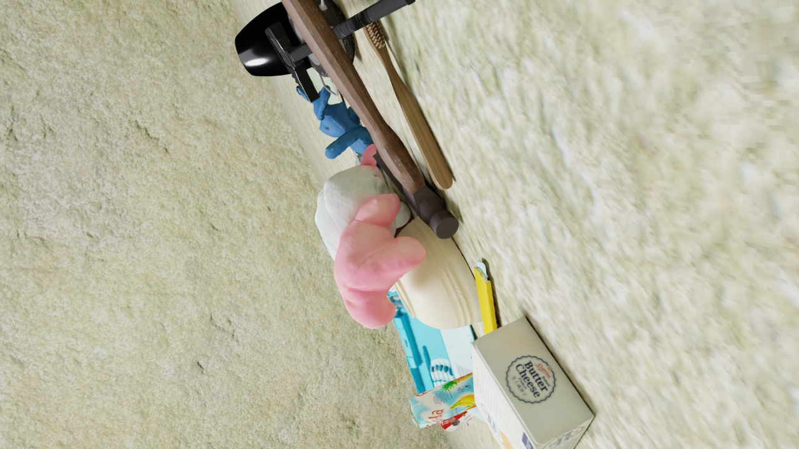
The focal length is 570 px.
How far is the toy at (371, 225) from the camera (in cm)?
65.7
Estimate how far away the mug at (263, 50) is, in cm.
73.1
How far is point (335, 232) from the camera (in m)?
0.77
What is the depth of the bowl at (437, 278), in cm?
69.3
